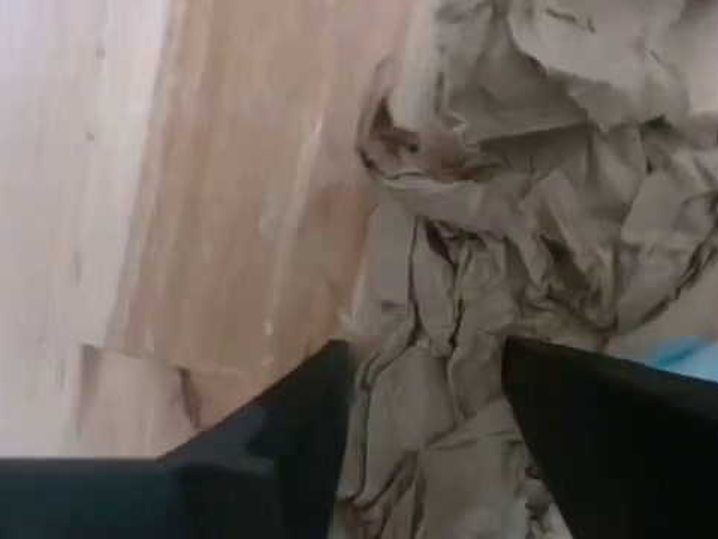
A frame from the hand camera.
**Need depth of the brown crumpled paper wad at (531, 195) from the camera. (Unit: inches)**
approximately 3.6in

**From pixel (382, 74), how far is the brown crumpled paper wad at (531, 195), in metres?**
approximately 0.037m

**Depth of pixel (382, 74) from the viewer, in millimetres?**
approximately 93mm

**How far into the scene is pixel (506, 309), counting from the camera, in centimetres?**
approximately 9.4cm

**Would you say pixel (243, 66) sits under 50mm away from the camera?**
no

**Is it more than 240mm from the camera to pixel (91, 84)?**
no

